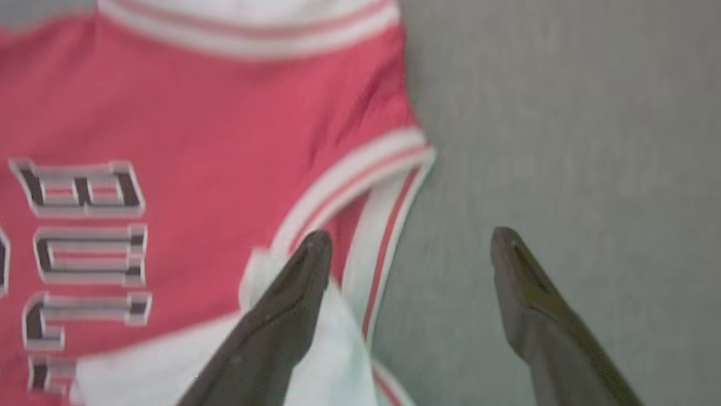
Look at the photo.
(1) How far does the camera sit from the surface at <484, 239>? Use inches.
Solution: 7.5 in
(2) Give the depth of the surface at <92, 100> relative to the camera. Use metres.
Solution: 0.206 m
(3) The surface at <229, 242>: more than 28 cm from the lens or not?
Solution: No
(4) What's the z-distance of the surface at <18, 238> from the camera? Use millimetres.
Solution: 208 mm
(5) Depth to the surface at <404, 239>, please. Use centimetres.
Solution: 19.6 cm
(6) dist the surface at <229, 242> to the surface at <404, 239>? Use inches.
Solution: 3.3 in
